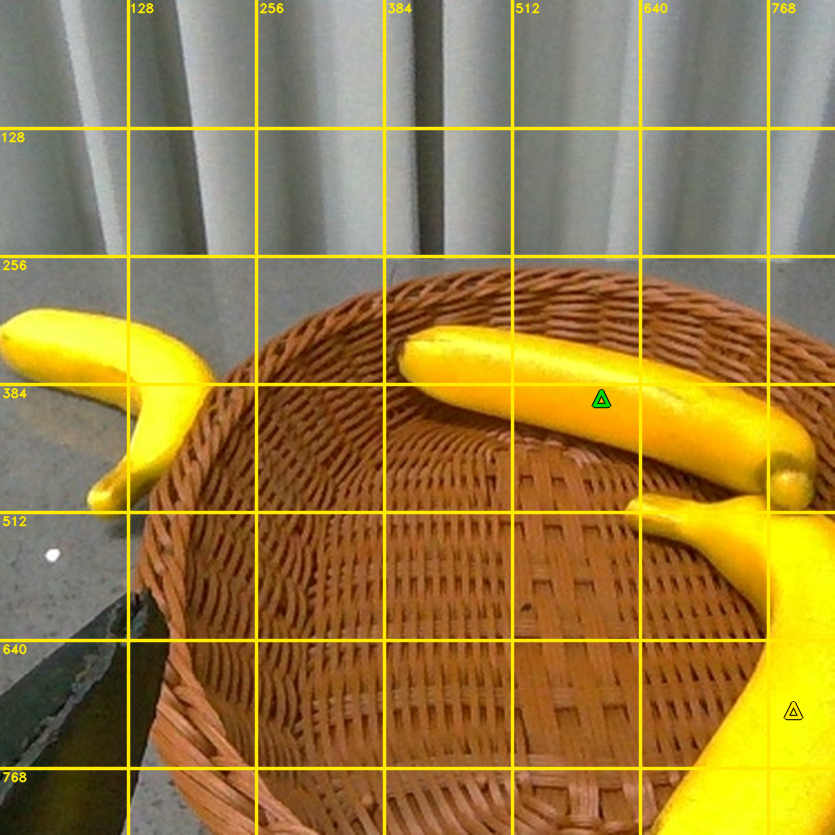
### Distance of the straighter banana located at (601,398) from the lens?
roughly 14.8 inches

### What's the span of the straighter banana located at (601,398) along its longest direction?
roughly 7.0 inches

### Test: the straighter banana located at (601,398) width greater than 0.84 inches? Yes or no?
yes

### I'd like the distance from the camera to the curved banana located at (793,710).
roughly 9.0 inches

